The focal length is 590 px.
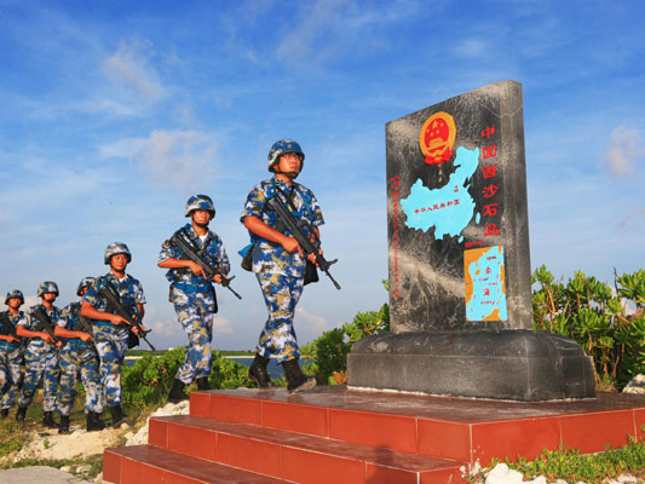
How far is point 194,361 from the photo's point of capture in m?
6.78

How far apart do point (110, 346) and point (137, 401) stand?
3.01m

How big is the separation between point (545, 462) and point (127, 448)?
4010mm

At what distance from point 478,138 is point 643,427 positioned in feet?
8.94

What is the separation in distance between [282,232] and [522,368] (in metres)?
2.49

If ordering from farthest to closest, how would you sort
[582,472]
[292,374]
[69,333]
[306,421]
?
[69,333] > [292,374] > [306,421] > [582,472]

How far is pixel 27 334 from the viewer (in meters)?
9.87

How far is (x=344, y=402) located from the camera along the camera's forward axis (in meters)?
4.67

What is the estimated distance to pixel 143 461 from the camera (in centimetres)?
500

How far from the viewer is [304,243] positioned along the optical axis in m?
5.74

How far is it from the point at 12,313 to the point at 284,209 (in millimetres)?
8206

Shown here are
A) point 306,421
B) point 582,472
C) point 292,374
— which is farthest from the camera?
point 292,374

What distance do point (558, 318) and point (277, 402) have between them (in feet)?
13.5

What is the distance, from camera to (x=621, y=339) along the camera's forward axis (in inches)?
257

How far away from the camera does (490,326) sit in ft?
17.2

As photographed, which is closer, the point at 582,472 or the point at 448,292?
the point at 582,472

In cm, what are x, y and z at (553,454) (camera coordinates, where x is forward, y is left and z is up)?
(362, -140, -129)

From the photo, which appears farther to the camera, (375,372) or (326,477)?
(375,372)

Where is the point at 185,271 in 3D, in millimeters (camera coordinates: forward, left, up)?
(6997, 1627, -353)

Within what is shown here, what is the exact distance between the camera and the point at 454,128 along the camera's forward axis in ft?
18.8

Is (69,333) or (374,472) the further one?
(69,333)

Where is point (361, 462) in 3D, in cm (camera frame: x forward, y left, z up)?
(344, -22, -128)

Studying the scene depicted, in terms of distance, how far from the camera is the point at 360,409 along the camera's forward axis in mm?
4150
